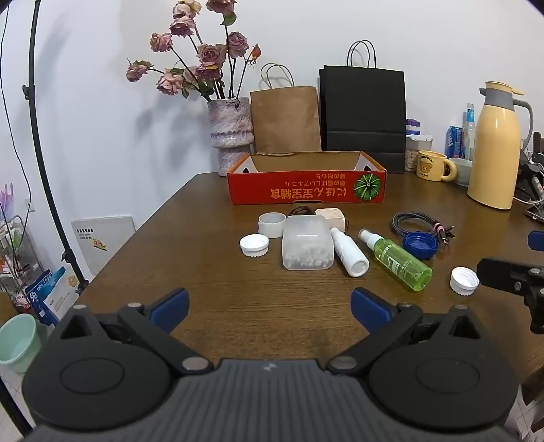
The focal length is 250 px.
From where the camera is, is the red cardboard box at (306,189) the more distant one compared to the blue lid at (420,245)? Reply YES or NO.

YES

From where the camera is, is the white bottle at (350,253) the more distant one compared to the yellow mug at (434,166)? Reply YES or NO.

NO

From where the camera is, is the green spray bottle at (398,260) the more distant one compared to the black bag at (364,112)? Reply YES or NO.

NO

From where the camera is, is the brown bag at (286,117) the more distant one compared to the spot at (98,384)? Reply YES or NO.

YES

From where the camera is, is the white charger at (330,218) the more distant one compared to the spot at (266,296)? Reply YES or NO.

YES

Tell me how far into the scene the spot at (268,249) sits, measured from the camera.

37.7 cm

